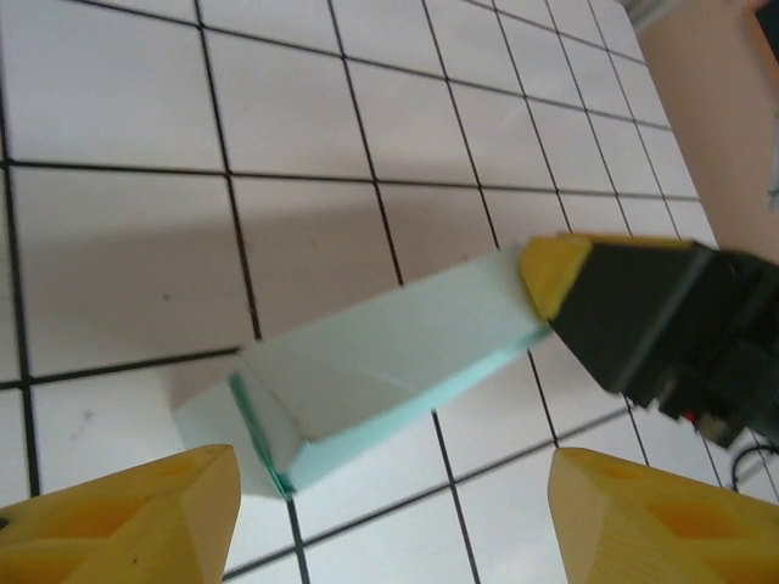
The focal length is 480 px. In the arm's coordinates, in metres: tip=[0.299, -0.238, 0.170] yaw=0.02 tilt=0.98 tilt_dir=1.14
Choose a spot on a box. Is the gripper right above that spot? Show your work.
Box: pixel (390, 366)
Where the gripper would land: (300, 475)
Error right in the picture: about 0.025 m
Error up in the picture: about 0.033 m
Picture right, in the arm's axes = (cos(yaw), sin(yaw)) = (cos(0.02), sin(0.02)) = (1.000, 0.020)
Picture up, in the arm's axes = (-sin(yaw), cos(yaw)) = (-0.020, 1.000)
Move = error right * picture right + error up * picture up = 0.025 * (1.000, 0.020) + 0.033 * (-0.020, 1.000) = (0.024, 0.034) m
New position = tip + move = (0.299, -0.238) + (0.024, 0.034) = (0.323, -0.204) m
Length of the move = sqrt(0.024^2 + 0.034^2) = 0.042 m
Lined up (within 0.02 m)? 0.042 >= 0.02, so no
